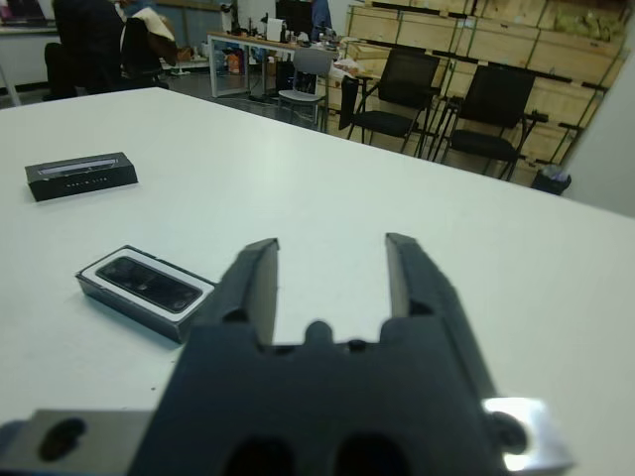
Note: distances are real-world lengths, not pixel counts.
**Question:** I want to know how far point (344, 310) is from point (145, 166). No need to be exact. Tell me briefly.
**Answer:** The real-world distance between point (344, 310) and point (145, 166) is approximately 39cm.

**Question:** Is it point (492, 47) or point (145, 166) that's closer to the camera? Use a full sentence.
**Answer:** In the depth comparison of point (492, 47) and point (145, 166), the closer one is point (145, 166).

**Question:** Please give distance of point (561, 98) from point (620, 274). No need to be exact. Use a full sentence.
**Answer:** In the real scene, point (561, 98) and point (620, 274) are separated by 256cm, point to point.

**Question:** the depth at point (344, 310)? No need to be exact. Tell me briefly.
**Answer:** The estimated depth of point (344, 310) from the camera is 26cm.

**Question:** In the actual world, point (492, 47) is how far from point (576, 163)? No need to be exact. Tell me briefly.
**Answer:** Straight-line distance, point (492, 47) to point (576, 163): 109cm.

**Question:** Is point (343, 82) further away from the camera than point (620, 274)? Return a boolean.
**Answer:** true

